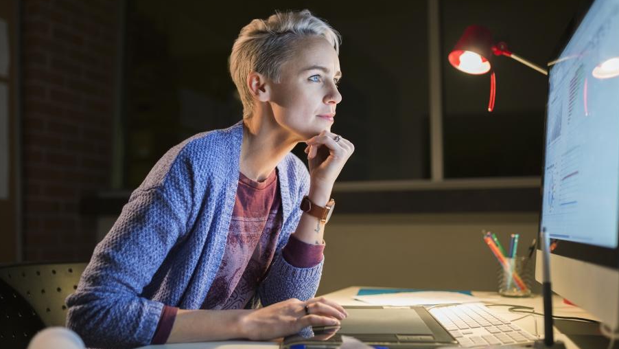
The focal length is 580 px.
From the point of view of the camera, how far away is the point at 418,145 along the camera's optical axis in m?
2.56

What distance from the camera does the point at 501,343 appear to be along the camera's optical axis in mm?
837

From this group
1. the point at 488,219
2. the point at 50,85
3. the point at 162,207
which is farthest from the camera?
the point at 50,85

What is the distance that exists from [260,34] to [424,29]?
142cm

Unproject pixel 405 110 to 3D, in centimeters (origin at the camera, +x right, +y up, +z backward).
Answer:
(43, 29, -260)

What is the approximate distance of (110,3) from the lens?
9.88ft

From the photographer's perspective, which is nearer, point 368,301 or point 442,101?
point 368,301

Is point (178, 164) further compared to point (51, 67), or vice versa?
point (51, 67)

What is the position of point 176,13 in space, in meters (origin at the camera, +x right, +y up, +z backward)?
(-0.71, 0.86, -3.07)

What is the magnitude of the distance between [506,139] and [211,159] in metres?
1.66

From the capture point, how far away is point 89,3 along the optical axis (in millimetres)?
2875

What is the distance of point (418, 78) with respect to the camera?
258cm

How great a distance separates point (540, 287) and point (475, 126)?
2.88 feet

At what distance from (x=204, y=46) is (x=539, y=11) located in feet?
5.26

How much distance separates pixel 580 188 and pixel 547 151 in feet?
1.18

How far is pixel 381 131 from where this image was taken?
267cm

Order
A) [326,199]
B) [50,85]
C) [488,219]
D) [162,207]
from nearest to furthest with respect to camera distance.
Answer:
[162,207] → [326,199] → [488,219] → [50,85]

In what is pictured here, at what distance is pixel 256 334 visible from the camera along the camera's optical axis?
903mm

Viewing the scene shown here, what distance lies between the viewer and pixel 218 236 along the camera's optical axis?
1.18 m

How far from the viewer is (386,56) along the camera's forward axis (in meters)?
2.69

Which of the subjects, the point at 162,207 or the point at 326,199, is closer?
the point at 162,207

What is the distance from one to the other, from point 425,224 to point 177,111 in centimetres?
145

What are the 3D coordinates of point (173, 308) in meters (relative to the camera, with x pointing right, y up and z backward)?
(-0.22, -0.22, -0.94)
